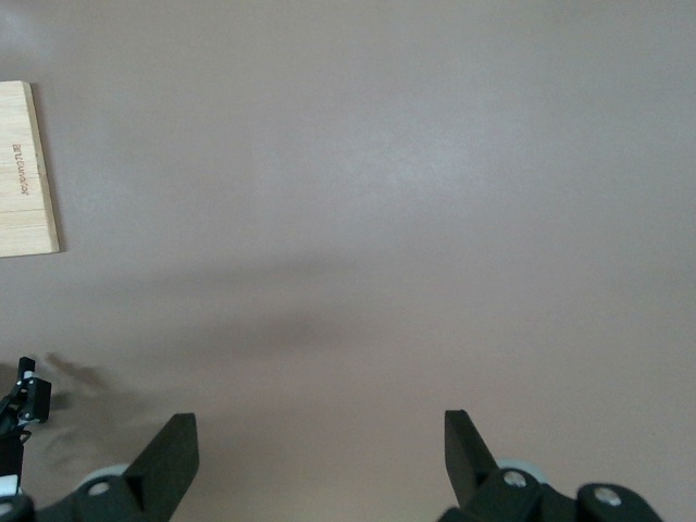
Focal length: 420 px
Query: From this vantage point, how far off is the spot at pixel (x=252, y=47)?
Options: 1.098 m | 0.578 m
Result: 0.578 m
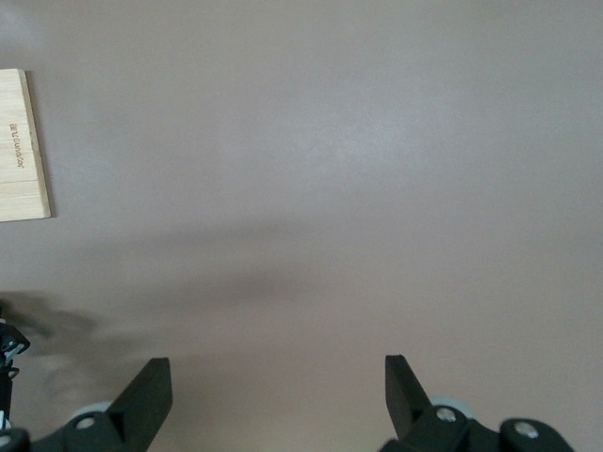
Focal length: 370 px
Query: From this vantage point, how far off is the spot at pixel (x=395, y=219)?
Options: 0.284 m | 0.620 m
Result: 0.620 m
